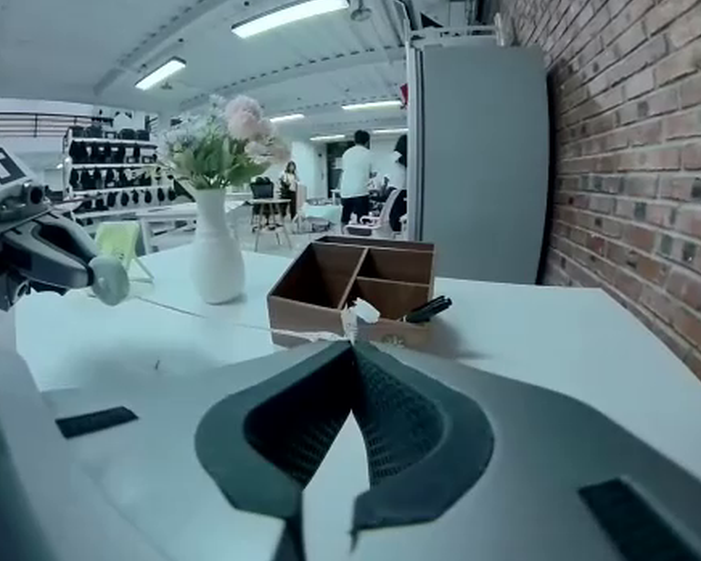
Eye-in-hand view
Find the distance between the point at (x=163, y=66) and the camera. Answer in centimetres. Around 189.5 cm
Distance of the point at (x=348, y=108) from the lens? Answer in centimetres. Around 354.7 cm
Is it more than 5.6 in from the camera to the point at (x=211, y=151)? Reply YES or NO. YES
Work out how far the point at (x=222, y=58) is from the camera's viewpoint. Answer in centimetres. Around 241.4 cm
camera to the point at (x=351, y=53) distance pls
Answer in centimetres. Around 258.9 cm
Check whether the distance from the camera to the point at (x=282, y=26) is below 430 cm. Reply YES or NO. YES
